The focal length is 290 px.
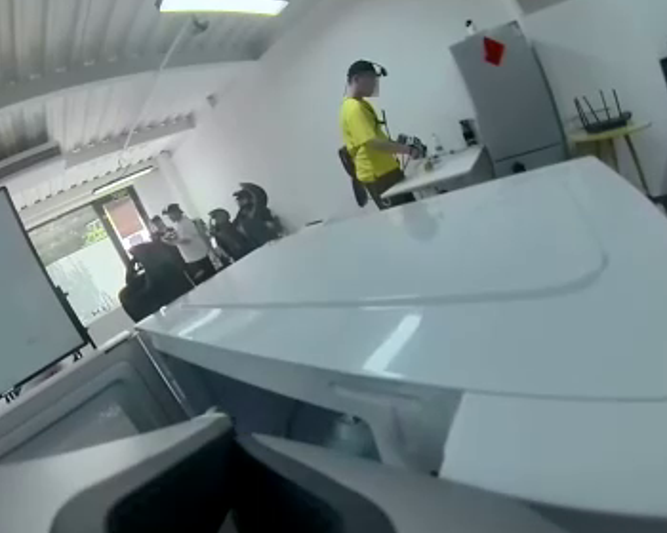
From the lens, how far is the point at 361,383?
0.345ft

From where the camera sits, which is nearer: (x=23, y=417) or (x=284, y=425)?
(x=23, y=417)

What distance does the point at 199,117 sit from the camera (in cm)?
395.5

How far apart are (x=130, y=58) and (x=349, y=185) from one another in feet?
8.696

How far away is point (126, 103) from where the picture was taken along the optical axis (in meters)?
2.534

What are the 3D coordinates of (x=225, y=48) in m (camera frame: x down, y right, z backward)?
(-2.595, -1.076, -2.762)

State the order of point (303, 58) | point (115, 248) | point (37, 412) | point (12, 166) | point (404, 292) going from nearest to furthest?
point (404, 292), point (37, 412), point (12, 166), point (303, 58), point (115, 248)

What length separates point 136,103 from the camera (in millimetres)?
2665

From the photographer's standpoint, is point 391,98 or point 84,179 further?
point 84,179

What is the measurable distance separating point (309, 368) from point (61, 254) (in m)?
4.540

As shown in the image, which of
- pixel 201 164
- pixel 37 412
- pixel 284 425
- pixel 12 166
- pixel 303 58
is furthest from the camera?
pixel 201 164

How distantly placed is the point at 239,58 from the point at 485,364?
393.9 centimetres

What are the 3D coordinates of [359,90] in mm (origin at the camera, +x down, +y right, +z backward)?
(-1285, 248, -2016)

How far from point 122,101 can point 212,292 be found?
3.638 meters

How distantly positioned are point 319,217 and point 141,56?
107.45 inches

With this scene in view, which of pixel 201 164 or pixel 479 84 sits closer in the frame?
pixel 479 84

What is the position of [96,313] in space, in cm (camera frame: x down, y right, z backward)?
(66.6, -327.6, -308.5)

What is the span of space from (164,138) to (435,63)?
12.101 feet

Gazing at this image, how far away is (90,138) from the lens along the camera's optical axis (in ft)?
8.601

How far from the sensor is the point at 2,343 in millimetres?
667

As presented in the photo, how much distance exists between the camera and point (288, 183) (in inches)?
147.51

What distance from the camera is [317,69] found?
2.865 metres

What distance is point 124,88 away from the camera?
225.4 cm
